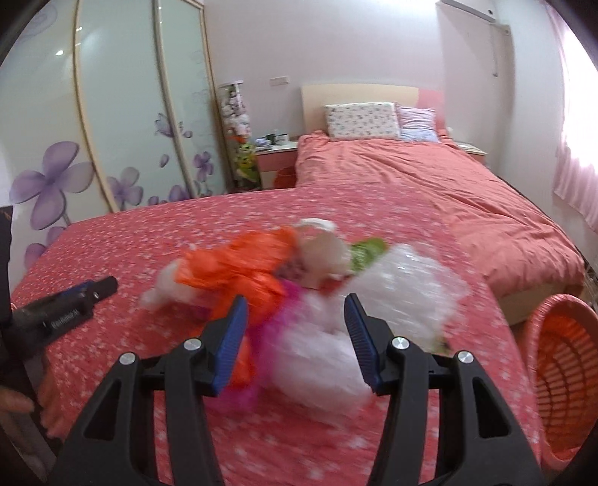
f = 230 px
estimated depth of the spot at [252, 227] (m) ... 0.373
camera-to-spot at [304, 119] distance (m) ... 2.005
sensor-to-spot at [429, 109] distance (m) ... 1.775
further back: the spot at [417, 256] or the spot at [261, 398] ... spot at [417, 256]
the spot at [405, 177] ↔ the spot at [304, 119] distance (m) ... 1.304
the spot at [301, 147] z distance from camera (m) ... 1.839
